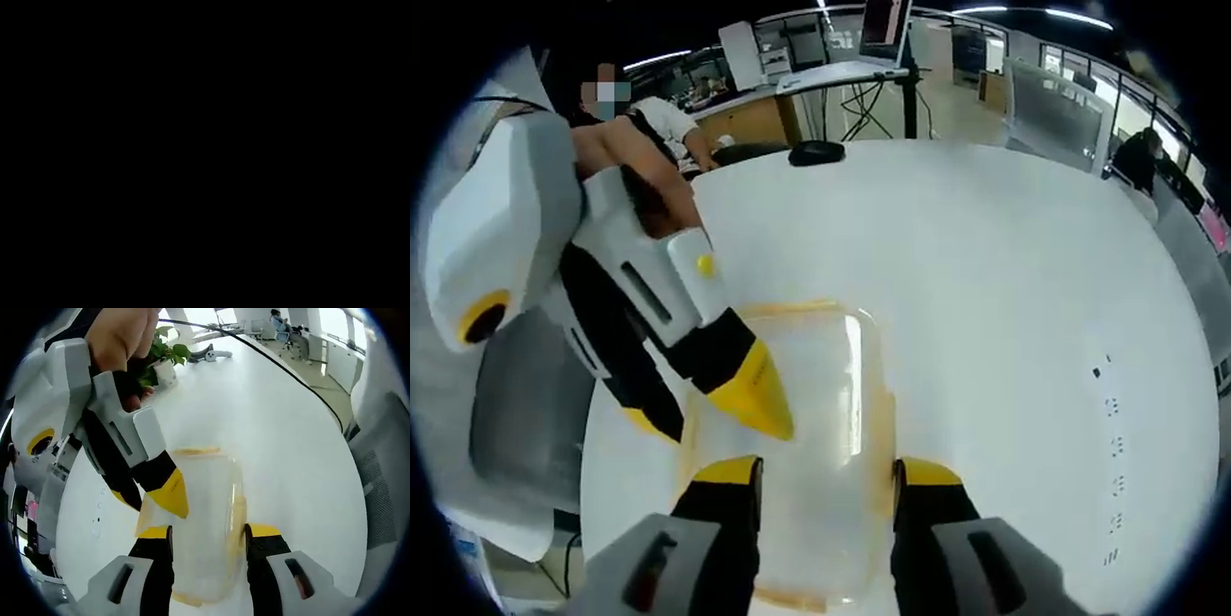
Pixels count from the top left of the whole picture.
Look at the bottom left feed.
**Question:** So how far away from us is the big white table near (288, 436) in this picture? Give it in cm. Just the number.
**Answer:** 22.0

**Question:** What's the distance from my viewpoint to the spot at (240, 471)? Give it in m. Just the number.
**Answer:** 0.216

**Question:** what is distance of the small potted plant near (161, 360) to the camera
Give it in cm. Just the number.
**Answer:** 39.9

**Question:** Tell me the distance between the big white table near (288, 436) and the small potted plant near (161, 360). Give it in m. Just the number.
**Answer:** 0.515

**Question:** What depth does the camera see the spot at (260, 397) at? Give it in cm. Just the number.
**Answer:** 29.6

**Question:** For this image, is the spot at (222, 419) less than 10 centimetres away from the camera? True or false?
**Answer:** False

